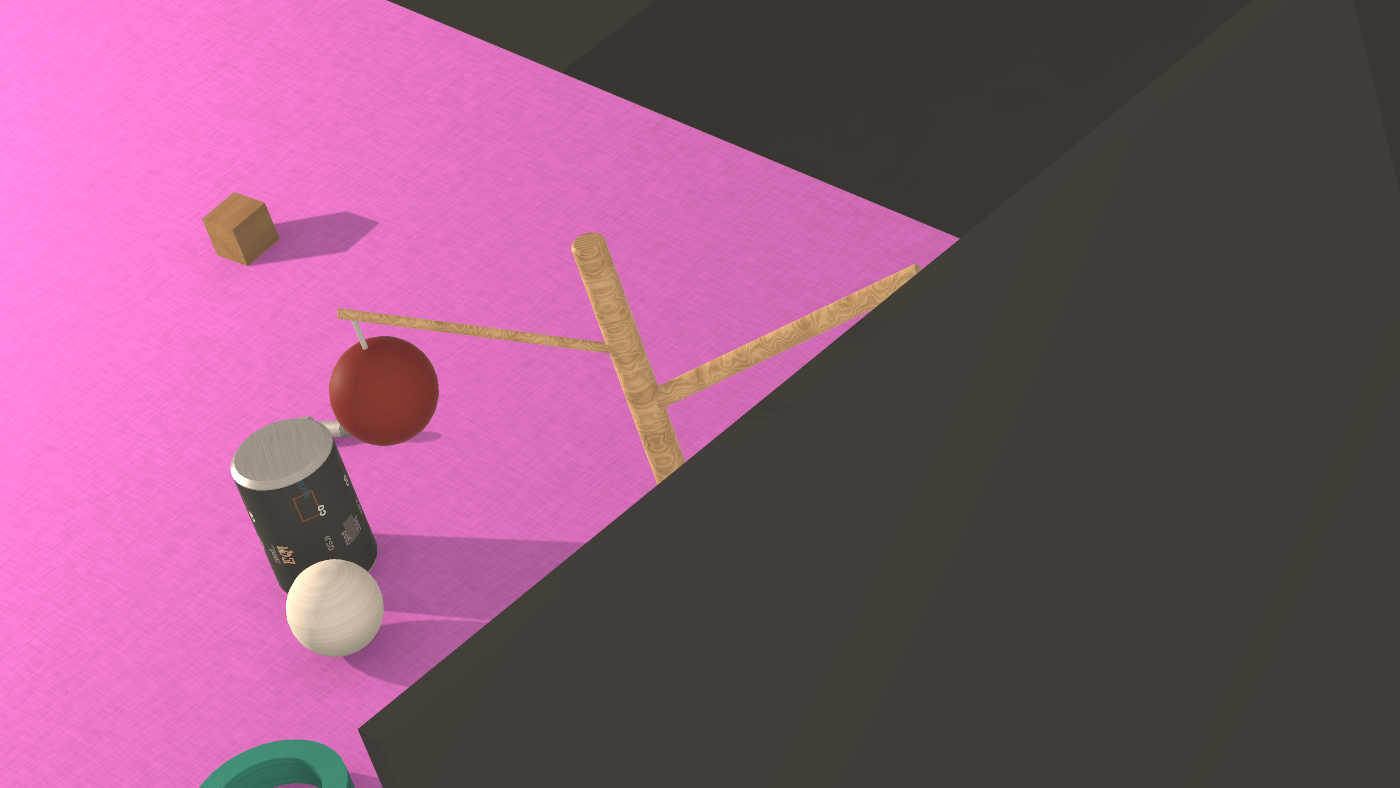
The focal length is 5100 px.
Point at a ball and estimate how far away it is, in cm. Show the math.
Location: (384, 391)
Edges: (329, 391), (438, 391)
Size in the image = 438 - 329 = 109 px
Actual size ≈ 6.6 cm
Distance from the camera = focal length · actual size / size in the image = 5100 · 6.6 / 109 = 308.8 cm
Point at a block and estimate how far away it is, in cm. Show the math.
Location: (241, 229)
Edges: (215, 250), (266, 207)
Size in the image = √((266 - 215)² + (250 - 207)²) = 67 px
Actual size ≈ 5.3 cm
Distance from the camera = focal length · actual size / size in the image = 5100 · 5.3 / 67 = 403.4 cm
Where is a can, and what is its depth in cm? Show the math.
Location: (301, 499)
Edges: (269, 424), (325, 559)
Size in the image = √((325 - 269)² + (559 - 424)²) = 146 px
Actual size ≈ 10.1 cm
Distance from the camera = focal length · actual size / size in the image = 5100 · 10.1 / 146 = 352.8 cm
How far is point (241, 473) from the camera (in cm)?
350.6
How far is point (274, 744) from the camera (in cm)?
340.7
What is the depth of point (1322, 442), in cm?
326.9
